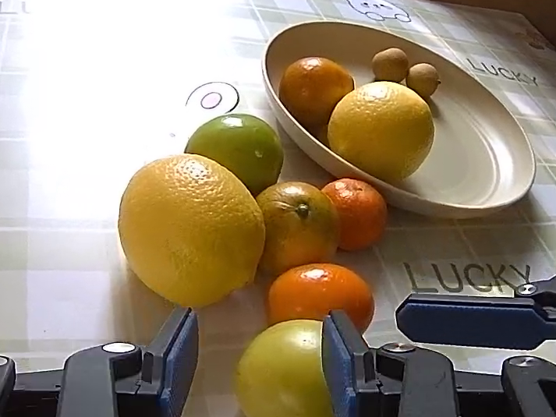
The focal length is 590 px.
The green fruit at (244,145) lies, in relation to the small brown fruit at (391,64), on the left side of it in the image.
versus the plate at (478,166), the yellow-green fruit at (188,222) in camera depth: closer
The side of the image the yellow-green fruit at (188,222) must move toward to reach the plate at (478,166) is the right.
